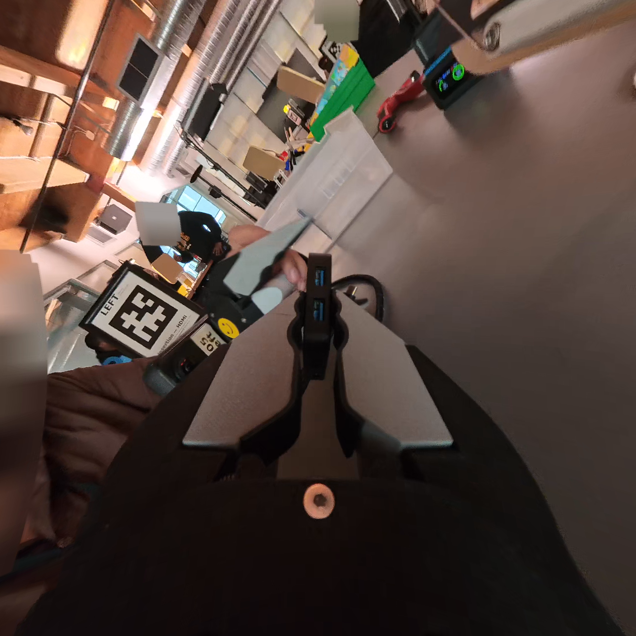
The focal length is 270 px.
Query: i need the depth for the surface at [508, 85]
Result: 0.275 m.
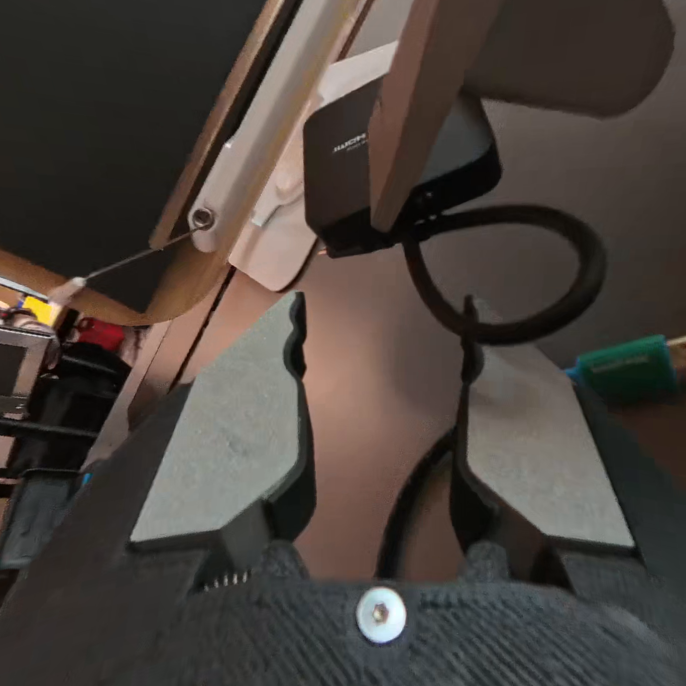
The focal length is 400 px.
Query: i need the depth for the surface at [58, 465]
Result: 1.460 m.
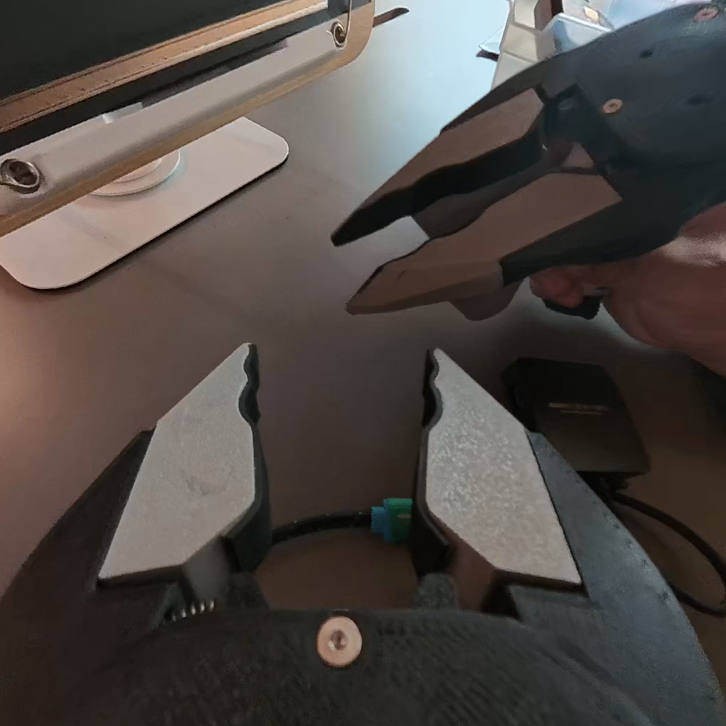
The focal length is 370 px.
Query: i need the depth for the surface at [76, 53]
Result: 0.147 m.
